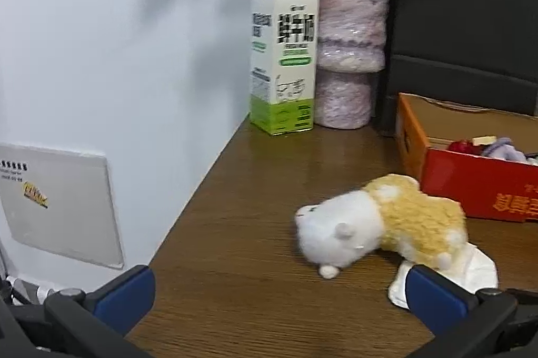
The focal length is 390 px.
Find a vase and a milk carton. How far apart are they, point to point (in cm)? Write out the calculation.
Vase: at (354, 0), depth ≈ 50.5 cm
Milk carton: at (284, 12), depth ≈ 49.0 cm
Gap in the image plane ≈ 10.3 cm
Depth gap = 50.5 − 49.0 = 1.5 cm
Straight-line distance = √(gap in the image plane² + depth gap²) = √(10.3² + 1.5²) = 10.4 cm
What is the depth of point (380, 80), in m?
0.581
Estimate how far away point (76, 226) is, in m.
0.923
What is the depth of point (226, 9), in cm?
65.7
